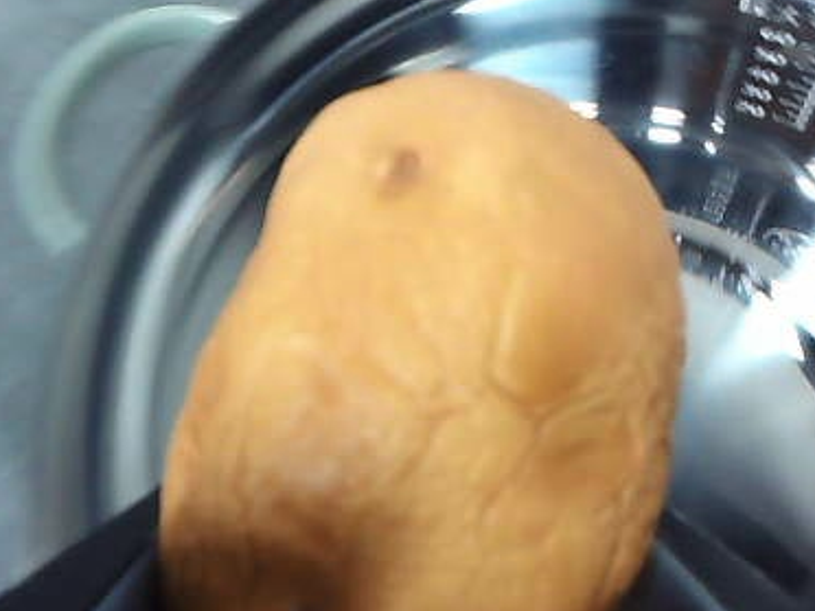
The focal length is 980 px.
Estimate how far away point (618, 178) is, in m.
0.102
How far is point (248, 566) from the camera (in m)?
0.088
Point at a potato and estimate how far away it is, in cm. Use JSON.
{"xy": [417, 467], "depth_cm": 8.4}
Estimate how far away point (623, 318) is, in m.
0.093
